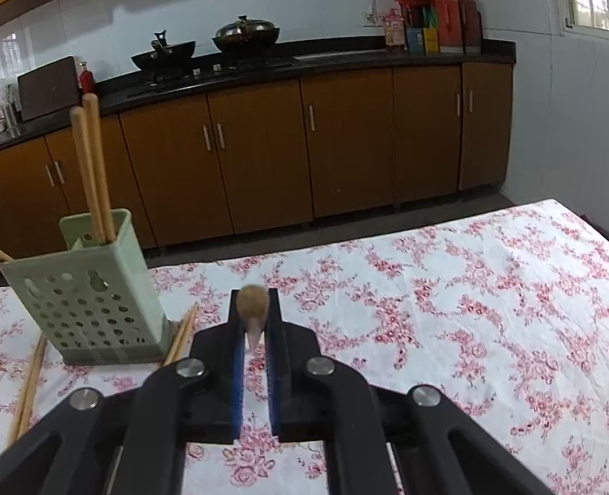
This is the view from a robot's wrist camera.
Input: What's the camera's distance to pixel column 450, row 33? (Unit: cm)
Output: I'd estimate 139.6 cm.
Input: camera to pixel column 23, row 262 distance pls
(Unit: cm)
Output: I'd say 21.0 cm.
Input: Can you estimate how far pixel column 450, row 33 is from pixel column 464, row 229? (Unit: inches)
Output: Straight line: 59.1 in.
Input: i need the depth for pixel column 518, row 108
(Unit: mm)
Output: It's about 1457 mm away.
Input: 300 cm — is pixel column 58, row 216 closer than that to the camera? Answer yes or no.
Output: Yes
